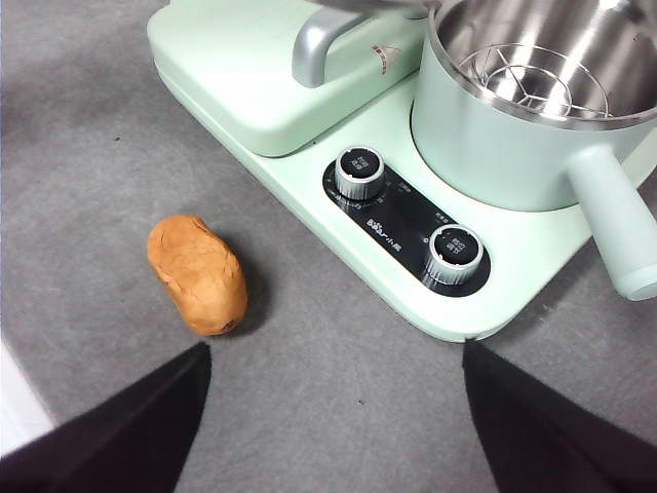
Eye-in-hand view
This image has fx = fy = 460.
The potato on the left side of the tool? (yes/no) yes
Along the approach vector, what's the offset from the TCP to the pot handle near [623, 226]? Tell me briefly. 0.121 metres ahead.
Give the horizontal offset in the image from the fingertips to the pot handle near [623, 226]. Tell me briefly. Around 0.146 metres right.
By how much should the gripper move forward to bring its tips level with the potato? Tell me briefly. 0.178 metres more.
